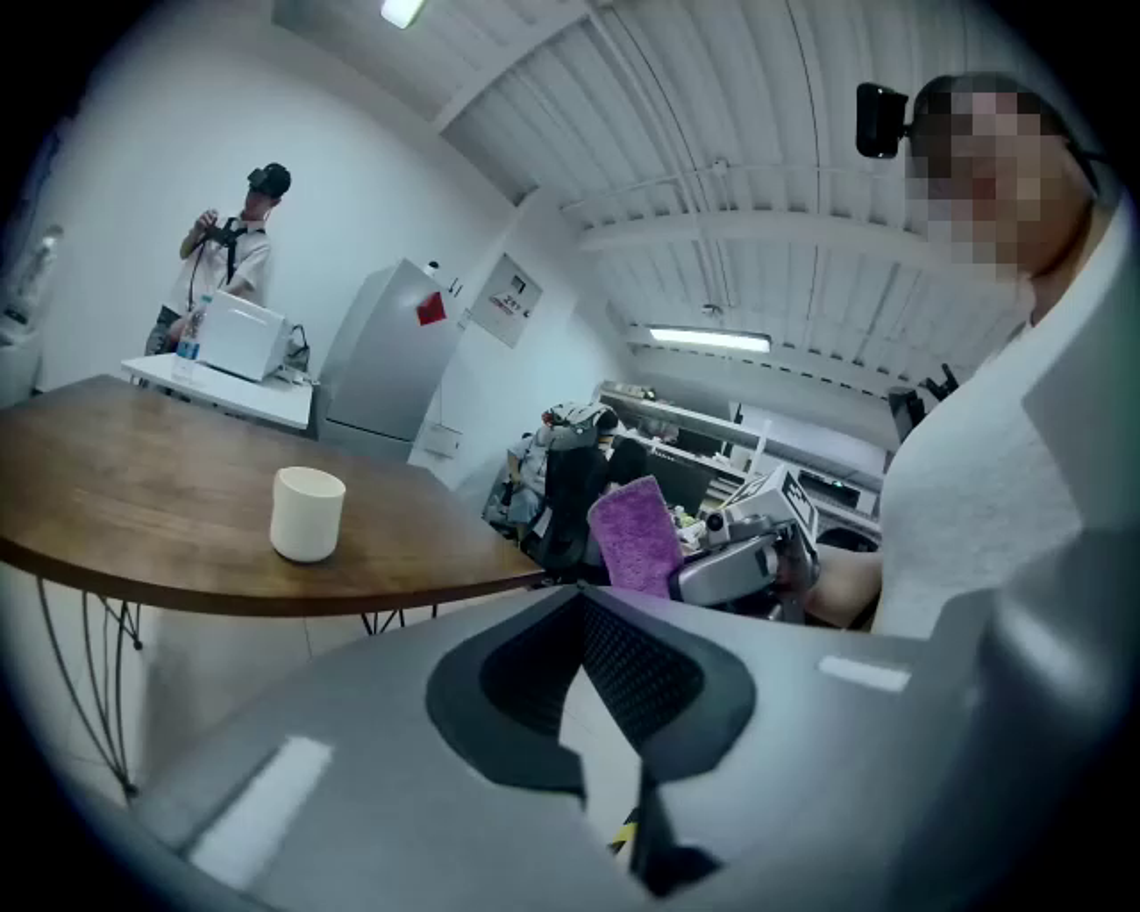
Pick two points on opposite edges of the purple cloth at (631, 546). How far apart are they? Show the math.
True size ≈ 4.8 cm
Opposite edges: (603, 557), (673, 531)
Apparent size = √((673 − 603)² + (557 − 531)²) = 75 px
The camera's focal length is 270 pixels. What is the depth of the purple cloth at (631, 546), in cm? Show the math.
Distance from the camera = focal length × true size / apparent size = 270 × 4.8 / 75 = 17.3 cm
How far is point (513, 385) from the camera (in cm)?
229.0
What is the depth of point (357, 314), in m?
1.102
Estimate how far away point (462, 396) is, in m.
1.939
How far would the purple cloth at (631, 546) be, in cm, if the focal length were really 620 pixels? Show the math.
Distance from the camera = focal length × true size / apparent size = 620 × 4.8 / 75 = 39.7 cm
